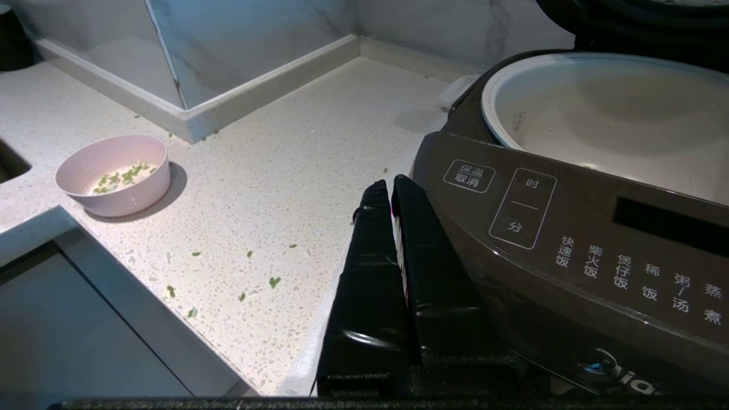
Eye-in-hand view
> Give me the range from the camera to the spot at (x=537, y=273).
14.4 centimetres
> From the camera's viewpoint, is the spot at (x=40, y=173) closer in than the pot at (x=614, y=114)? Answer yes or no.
no
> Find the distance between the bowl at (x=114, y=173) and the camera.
47.1 centimetres
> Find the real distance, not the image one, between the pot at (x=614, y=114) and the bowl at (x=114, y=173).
58.6 centimetres
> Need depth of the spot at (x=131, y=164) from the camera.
48.3 centimetres
